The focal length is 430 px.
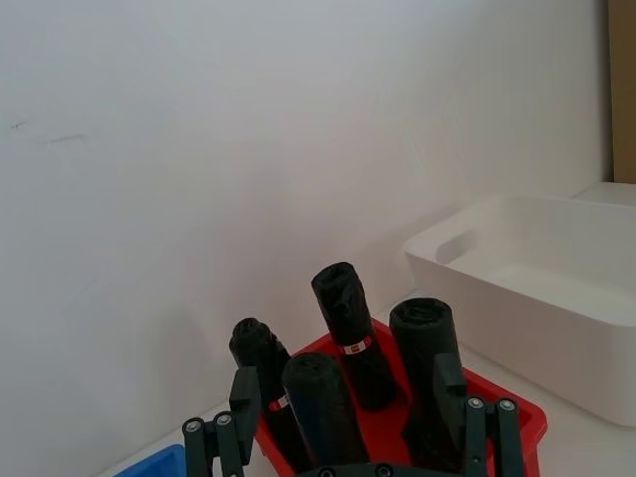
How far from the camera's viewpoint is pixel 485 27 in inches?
24.62

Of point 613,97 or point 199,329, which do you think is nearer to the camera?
point 199,329

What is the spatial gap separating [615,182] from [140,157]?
82.6cm

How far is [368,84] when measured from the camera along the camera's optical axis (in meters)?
0.557

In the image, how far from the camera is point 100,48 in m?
0.418

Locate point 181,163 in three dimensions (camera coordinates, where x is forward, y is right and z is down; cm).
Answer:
(47.2, -14.8, -8.1)

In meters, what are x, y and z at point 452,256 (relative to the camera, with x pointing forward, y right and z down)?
(0.586, 0.184, 0.024)

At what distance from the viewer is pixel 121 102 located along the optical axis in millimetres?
435

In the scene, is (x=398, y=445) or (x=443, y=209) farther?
(x=443, y=209)

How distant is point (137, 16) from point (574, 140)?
72.9cm

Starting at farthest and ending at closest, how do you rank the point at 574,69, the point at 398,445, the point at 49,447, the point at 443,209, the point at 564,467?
the point at 574,69 > the point at 443,209 > the point at 49,447 > the point at 398,445 > the point at 564,467

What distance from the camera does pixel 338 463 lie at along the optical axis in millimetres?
295

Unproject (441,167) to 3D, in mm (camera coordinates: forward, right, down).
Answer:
(638, 184, -106)

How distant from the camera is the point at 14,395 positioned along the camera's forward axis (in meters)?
0.437

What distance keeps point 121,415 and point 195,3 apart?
456 mm

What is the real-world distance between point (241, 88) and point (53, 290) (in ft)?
0.948

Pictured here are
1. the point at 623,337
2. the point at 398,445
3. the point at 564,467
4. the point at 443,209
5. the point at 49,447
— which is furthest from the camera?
the point at 443,209

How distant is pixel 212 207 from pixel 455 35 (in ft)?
1.380

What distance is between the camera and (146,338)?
1.602 ft

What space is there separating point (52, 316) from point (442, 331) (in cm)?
38.2

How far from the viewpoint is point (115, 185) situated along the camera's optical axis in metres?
0.447

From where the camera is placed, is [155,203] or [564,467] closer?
[564,467]

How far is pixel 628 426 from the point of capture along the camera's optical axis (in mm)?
348
